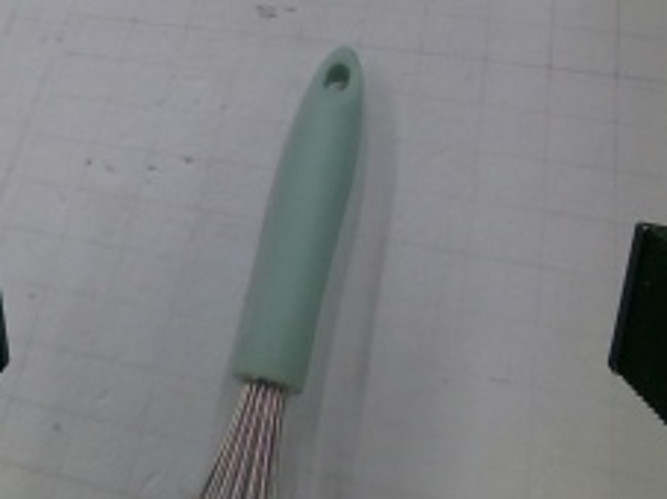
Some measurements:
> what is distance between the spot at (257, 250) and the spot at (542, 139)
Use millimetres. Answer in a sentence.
The real-world distance between the spot at (257, 250) and the spot at (542, 139) is approximately 111mm.
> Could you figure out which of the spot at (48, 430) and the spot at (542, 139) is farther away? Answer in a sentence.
Of the spot at (48, 430) and the spot at (542, 139), the one sitting further away is the spot at (542, 139).
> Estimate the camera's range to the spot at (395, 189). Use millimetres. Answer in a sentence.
The photo places the spot at (395, 189) at a depth of 233mm.
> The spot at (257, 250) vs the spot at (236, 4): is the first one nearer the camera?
Yes.
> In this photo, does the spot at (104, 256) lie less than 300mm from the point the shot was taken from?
Yes.
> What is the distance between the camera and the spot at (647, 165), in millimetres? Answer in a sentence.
The camera is separated from the spot at (647, 165) by 238mm.
